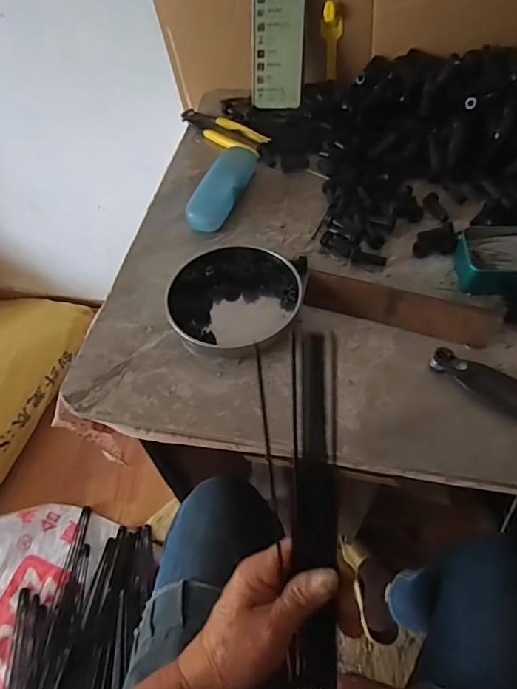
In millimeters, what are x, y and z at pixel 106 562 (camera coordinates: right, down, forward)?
(-353, 504, 1091)

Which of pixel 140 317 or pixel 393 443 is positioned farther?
pixel 140 317

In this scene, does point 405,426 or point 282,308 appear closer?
point 405,426

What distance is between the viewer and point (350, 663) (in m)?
0.99

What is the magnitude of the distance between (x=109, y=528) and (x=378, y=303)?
95.8 centimetres

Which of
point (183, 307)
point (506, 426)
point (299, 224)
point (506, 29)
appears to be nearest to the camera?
point (506, 426)

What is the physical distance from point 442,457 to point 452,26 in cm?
60.7

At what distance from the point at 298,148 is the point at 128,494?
93.2cm

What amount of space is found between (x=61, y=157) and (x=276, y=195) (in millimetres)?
1153

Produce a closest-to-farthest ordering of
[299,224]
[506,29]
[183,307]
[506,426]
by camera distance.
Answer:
[506,426], [183,307], [299,224], [506,29]

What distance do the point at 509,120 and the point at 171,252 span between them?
445 mm

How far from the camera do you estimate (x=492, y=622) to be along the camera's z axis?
50.9 centimetres

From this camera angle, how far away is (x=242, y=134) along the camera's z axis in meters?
0.69

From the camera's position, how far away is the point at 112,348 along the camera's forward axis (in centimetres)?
48.8

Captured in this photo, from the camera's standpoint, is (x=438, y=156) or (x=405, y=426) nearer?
(x=405, y=426)

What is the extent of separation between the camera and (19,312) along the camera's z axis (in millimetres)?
1365

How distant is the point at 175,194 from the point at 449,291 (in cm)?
37.7

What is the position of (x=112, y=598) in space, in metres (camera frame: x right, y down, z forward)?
(-0.321, 0.555, 1.031)

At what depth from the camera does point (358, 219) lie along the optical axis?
562mm

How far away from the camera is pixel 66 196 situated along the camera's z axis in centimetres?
157.7

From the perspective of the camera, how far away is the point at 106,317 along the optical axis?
1.699ft

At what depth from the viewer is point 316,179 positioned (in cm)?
62.2

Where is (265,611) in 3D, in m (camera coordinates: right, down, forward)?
(0.004, 0.179, 0.320)
